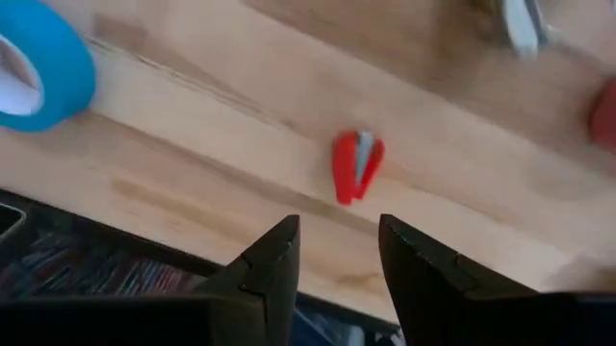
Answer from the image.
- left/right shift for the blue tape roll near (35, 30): left by 0.14 meters
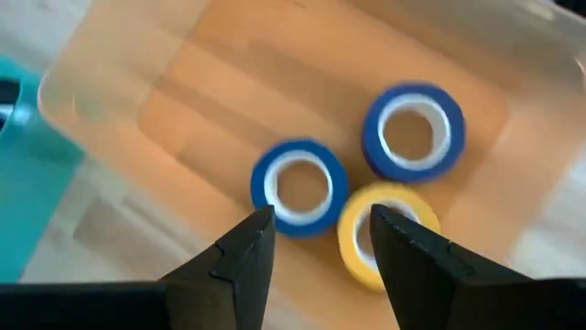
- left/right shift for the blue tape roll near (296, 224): left by 0.01 meters
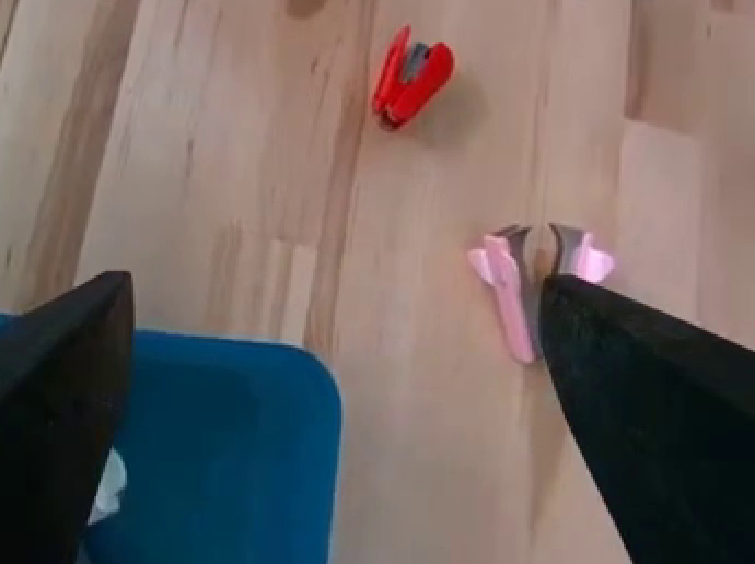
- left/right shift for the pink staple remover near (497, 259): right by 0.08 meters
